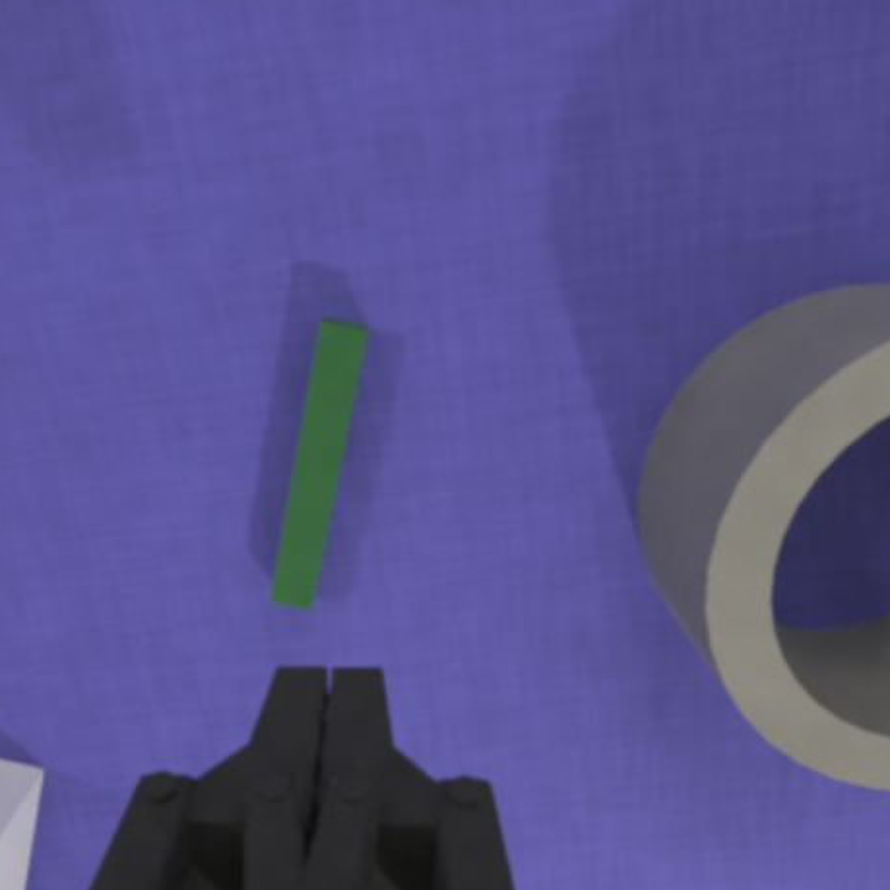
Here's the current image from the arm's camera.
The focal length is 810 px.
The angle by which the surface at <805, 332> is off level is 90°.
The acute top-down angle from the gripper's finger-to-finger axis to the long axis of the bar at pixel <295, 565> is 79°.
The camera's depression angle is 74°.
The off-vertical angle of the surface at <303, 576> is 90°.
